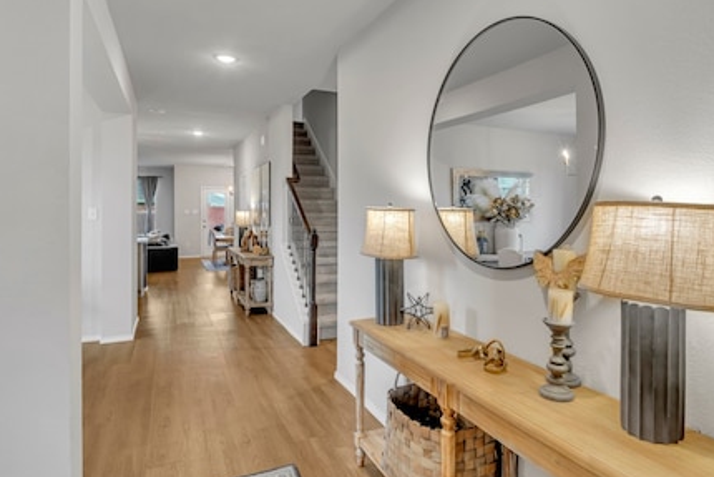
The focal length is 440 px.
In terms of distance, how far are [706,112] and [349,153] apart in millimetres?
2439

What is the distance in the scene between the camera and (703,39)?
1099mm

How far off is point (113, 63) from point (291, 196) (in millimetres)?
2337

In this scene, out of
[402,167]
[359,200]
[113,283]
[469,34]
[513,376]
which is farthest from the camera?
[113,283]

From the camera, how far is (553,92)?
153 centimetres

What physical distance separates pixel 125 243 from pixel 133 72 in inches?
66.0

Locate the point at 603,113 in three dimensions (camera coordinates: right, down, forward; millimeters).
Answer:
(799, -403, 1370)

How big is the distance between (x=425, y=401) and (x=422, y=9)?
2.05 meters

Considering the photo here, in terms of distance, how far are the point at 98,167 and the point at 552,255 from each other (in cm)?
459

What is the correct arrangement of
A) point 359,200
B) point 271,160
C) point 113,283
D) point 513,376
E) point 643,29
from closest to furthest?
point 643,29
point 513,376
point 359,200
point 113,283
point 271,160

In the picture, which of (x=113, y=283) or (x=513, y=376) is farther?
(x=113, y=283)

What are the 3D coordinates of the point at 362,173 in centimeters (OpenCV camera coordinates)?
(5, -46, 309)

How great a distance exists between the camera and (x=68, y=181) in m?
1.82

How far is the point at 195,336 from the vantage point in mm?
4900

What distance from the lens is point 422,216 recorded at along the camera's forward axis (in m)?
2.40

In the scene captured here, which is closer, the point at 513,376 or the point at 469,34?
the point at 513,376

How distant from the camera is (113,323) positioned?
470cm

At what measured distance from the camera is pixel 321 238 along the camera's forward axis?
5406mm

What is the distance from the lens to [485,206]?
6.21 ft

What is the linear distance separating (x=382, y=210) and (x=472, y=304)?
0.66 meters

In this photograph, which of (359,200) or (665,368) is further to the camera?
(359,200)

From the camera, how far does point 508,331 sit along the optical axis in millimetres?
1784

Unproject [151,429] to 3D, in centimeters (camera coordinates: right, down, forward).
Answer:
(-124, 116, 283)
